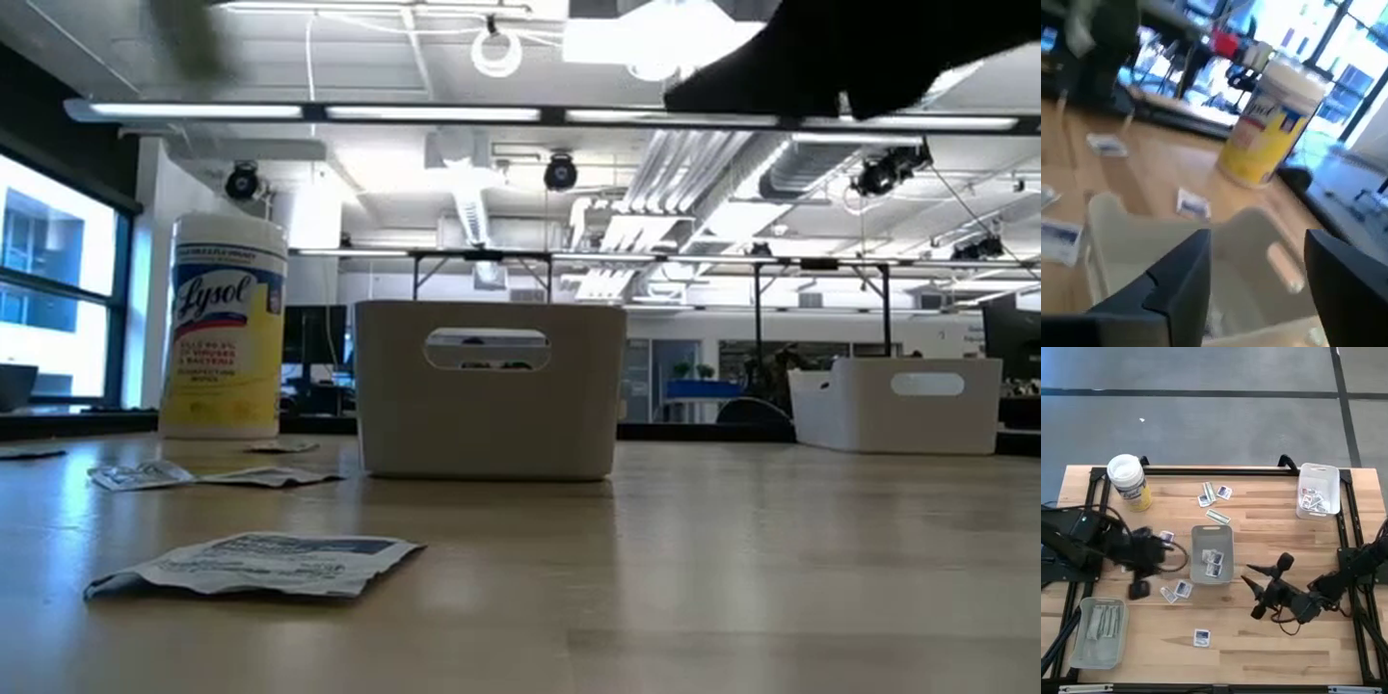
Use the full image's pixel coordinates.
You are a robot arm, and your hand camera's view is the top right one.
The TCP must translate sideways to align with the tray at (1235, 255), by 0.6cm to the left.
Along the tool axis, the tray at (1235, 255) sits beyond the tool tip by 23.5cm.
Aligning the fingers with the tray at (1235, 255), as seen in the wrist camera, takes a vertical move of 15.5cm down.
